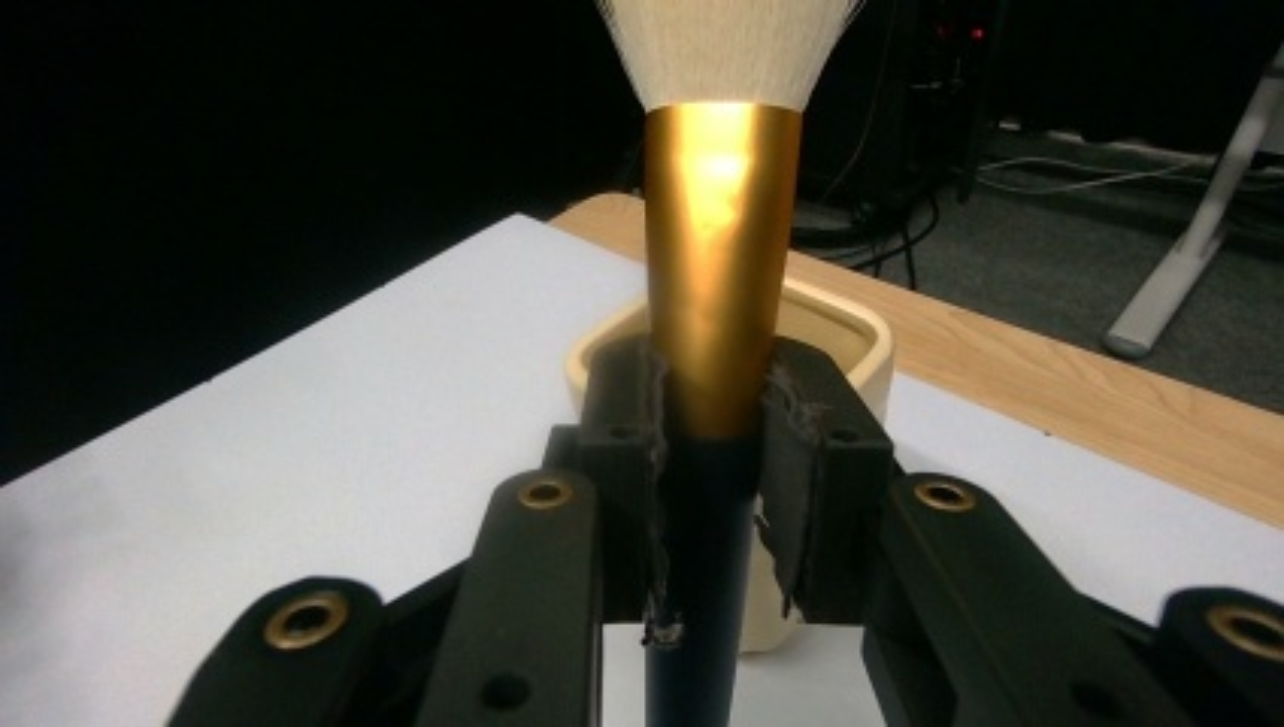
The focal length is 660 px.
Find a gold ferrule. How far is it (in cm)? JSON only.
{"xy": [719, 143], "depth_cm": 8.1}
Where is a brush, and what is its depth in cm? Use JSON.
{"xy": [725, 56], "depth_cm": 7.8}
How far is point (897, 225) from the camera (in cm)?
162.4
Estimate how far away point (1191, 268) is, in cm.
131.0
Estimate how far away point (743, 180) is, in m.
0.082
